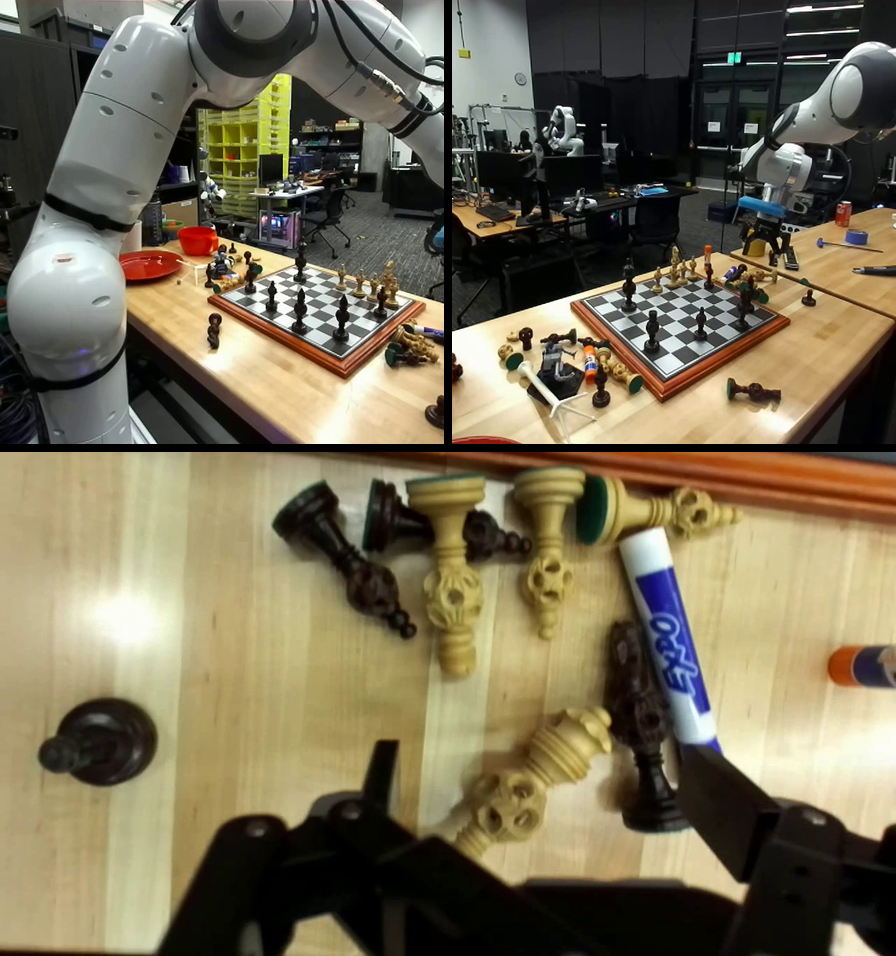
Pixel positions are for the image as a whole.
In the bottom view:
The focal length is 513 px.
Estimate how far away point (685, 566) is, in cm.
22.9
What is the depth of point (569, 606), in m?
0.225
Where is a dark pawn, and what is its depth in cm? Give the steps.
Location: (112, 743)
Opposite edges: (85, 783), (116, 698)
Apparent size = √((116 − 85)² + (783 − 698)²) = 90 px
Physical size ≈ 3.5 cm
Depth = focal length × physical size ÷ apparent size = 513 × 3.5 ÷ 90 = 19.9 cm
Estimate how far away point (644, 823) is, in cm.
21.3
